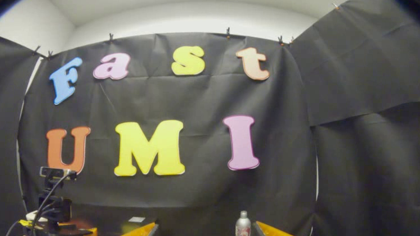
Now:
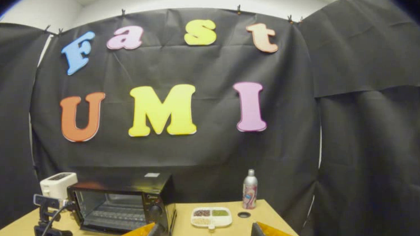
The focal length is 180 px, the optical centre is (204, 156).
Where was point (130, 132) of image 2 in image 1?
[116, 171]
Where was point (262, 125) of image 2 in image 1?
[254, 163]
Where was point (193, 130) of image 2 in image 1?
[181, 170]
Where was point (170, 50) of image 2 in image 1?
[157, 81]
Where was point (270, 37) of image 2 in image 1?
[260, 62]
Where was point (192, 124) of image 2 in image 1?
[180, 163]
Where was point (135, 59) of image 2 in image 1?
[121, 90]
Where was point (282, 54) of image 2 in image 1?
[274, 81]
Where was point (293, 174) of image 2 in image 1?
[289, 209]
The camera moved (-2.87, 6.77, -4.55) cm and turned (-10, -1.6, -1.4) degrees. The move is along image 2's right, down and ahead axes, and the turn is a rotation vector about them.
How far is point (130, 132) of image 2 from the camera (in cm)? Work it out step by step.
Match in image 1: (116, 171)
Lens distortion: too large to triangulate
Depth by eye ≈ 85.6 cm
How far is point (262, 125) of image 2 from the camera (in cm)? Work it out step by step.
Match in image 1: (254, 163)
Lens distortion: too large to triangulate
Depth by eye ≈ 88.6 cm
